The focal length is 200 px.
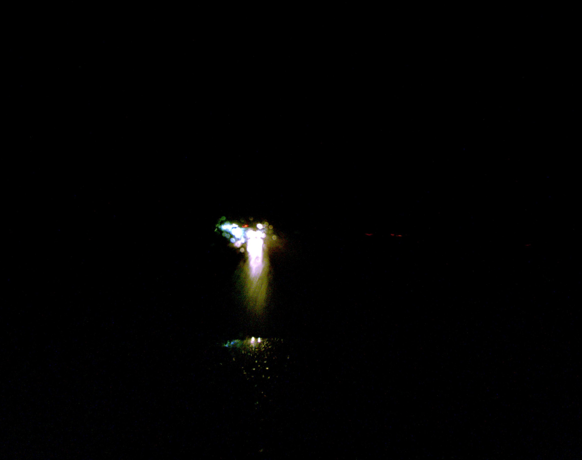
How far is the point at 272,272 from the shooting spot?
818 centimetres

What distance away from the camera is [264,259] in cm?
1205

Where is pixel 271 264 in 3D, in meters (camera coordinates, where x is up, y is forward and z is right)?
(-1.57, 10.17, -1.02)

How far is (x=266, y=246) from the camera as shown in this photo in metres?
19.5

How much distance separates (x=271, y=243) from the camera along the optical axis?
76.7ft

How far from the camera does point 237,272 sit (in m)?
8.44

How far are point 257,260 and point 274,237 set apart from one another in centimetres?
2375

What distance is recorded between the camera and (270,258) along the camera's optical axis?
12.2 m

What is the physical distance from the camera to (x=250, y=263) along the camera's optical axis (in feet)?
34.8

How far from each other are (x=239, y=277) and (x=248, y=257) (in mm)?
5219

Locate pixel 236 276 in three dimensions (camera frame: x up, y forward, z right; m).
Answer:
(-1.68, 7.78, -2.12)

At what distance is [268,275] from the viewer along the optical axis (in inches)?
306

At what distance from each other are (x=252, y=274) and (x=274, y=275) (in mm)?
993

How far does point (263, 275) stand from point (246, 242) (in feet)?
59.2

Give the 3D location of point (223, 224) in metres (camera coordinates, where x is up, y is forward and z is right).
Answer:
(1.30, 31.85, -10.65)

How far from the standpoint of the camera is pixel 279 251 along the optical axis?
15278 mm
